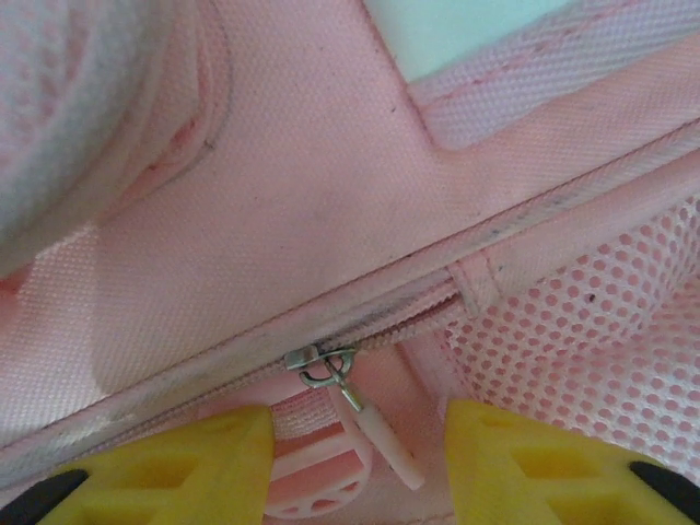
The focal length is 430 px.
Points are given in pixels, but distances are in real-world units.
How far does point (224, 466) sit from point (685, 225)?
0.309 feet

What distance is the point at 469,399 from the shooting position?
0.091 m

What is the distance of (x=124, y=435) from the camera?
0.267 ft

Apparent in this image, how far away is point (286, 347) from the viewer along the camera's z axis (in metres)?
0.078

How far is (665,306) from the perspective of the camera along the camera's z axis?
0.090 meters

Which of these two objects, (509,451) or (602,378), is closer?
(509,451)

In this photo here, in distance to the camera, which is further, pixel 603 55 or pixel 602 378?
pixel 602 378

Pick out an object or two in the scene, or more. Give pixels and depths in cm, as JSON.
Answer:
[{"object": "small metal zip slider", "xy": [317, 363], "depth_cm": 8.0}]

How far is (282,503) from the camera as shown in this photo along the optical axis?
89 mm

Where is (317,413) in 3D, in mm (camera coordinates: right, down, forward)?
(-7, 31, 87)

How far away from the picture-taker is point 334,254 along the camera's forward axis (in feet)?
0.252

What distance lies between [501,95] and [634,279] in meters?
0.046

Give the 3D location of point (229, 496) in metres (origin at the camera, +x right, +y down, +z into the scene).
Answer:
(-0.019, 0.036, 0.065)

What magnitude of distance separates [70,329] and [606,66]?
0.101m

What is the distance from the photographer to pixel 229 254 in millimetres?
75

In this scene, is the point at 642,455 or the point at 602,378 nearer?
the point at 642,455

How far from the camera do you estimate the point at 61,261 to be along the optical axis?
74 millimetres
